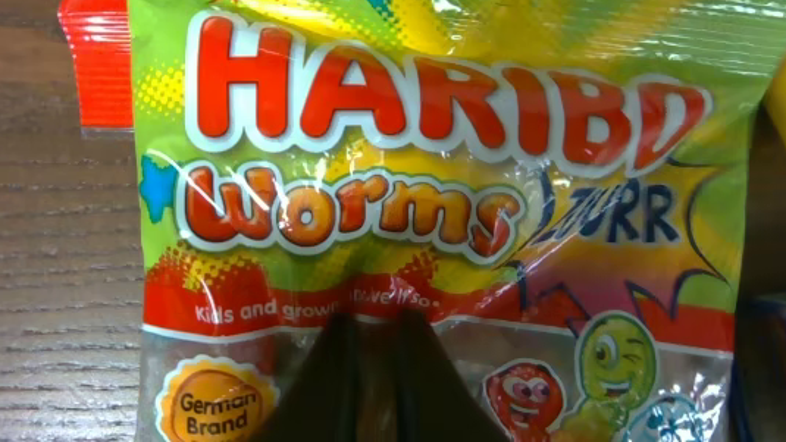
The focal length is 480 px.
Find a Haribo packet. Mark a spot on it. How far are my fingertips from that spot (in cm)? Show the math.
Where the fingertips would meet: at (367, 350), depth ≈ 9.5 cm
Haribo packet: at (450, 91), depth ≈ 8.5 cm
Forward = object depth - fingertip depth = 8.5 - 9.5 = -1.0 cm
Right of the fingertips ≈ 1.5 cm
Down from the fingertips ≈ -5.0 cm
Distance = sqrt(forward^2 + right^2 + down^2) = sqrt((-1.0)^2 + 1.5^2 + (-5.0)^2) = 5.3 cm
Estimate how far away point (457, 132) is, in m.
0.085
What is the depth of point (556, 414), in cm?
9.4
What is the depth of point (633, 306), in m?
0.096
